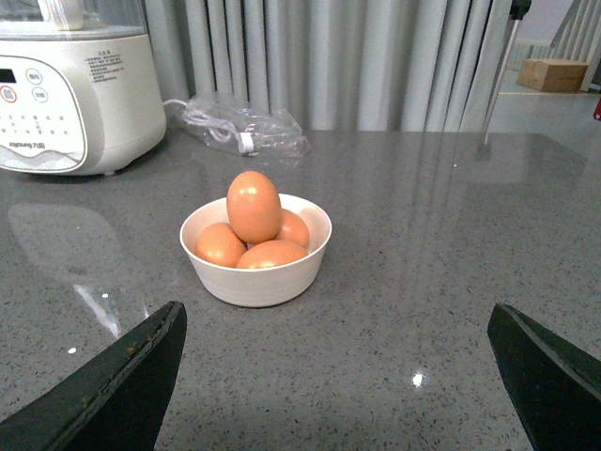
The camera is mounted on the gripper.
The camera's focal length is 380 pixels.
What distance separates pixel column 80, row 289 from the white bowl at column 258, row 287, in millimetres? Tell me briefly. About 157 mm apart.
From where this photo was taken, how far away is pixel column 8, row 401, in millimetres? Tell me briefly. Roughly 217 mm from the viewpoint.
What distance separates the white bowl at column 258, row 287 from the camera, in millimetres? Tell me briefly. Estimated at 263 mm.
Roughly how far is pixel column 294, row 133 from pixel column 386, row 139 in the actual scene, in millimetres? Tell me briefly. approx 176 mm
